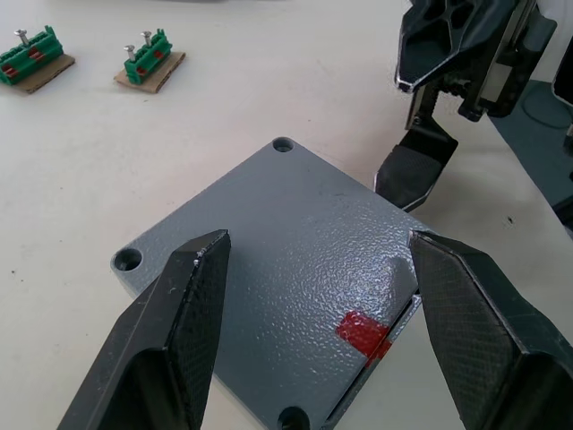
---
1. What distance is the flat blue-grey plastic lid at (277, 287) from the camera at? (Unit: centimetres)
10.0 centimetres
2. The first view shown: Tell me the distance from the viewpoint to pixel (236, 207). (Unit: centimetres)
11.5 centimetres
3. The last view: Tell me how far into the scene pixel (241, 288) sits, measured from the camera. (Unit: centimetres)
9.9 centimetres
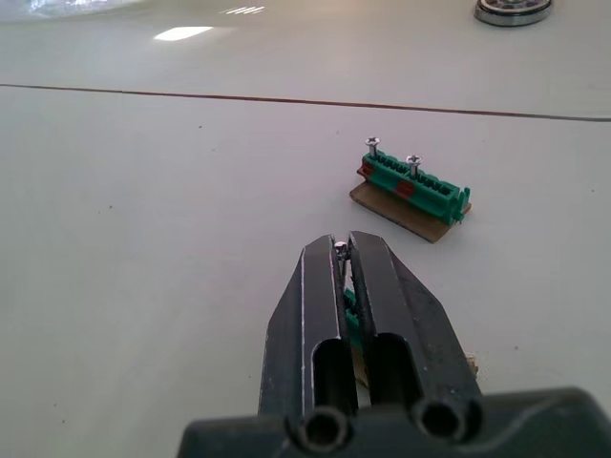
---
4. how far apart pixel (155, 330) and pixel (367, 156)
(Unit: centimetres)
11.4 centimetres
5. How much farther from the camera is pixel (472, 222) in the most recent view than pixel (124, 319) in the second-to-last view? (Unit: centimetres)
9.2 centimetres
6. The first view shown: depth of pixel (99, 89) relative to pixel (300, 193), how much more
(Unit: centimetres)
11.6 centimetres
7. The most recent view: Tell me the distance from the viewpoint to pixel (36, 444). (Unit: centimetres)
11.2 centimetres
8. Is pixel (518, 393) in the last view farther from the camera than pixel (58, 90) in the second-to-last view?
no
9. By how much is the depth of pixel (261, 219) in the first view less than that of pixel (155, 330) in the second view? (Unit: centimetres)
2.2 centimetres
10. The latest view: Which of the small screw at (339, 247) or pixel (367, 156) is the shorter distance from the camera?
the small screw at (339, 247)
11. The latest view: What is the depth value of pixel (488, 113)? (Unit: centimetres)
20.8 centimetres
